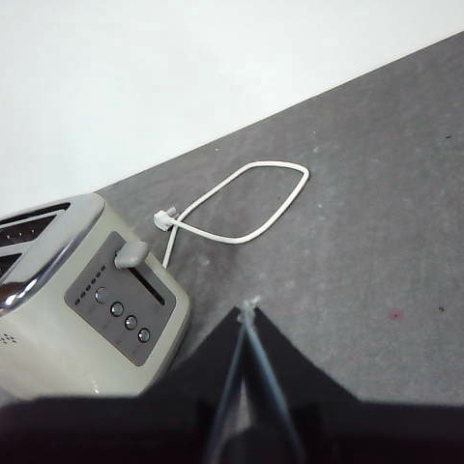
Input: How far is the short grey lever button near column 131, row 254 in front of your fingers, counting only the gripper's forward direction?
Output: 239 mm
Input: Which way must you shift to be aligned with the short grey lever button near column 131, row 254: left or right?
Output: left
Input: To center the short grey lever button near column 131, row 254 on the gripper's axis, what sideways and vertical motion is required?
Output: left: 107 mm / down: 88 mm
